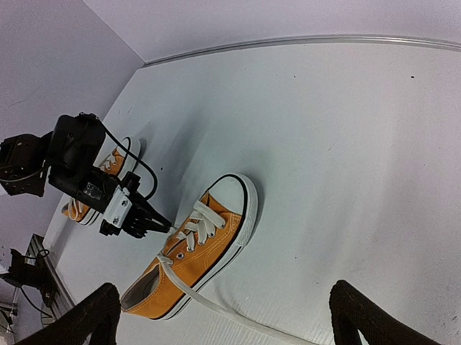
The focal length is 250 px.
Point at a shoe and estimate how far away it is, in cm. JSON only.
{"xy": [217, 230], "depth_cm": 30.4}
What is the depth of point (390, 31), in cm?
34.8
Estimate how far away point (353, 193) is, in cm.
27.6
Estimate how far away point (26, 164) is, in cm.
25.7
